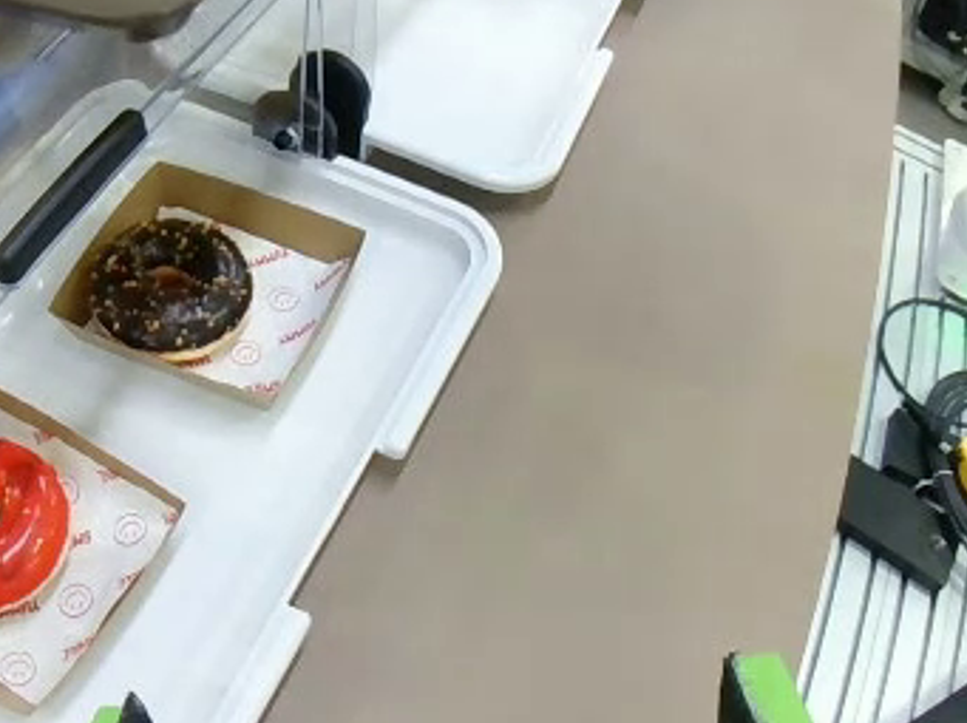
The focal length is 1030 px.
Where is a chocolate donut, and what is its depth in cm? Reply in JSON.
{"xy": [174, 284], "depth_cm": 57.2}
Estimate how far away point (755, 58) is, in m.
0.782
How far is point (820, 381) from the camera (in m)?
0.610
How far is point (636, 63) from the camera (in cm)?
75.9
